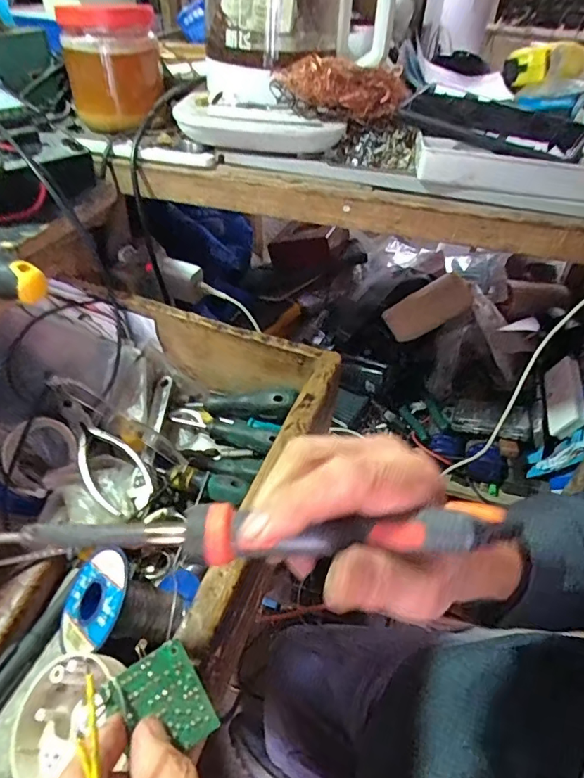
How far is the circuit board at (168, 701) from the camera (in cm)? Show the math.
Endpoints: (132, 664), (189, 752)
True size ≈ 4.8 cm
Size in the image = √((189 - 132)² + (752 - 664)²) = 105 px
Focal length ≈ 500 px
Distance from the camera = focal length × true size / size in the image = 500 × 4.8 / 105 = 22.9 cm
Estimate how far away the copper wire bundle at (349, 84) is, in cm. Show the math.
Endpoints: (273, 74), (404, 102)
True size ≈ 12.6 cm
Size in the image = √((404 - 273)² + (102 - 74)²) = 134 px
Distance from the camera = focal length × true size / size in the image = 500 × 12.6 / 134 = 47.0 cm
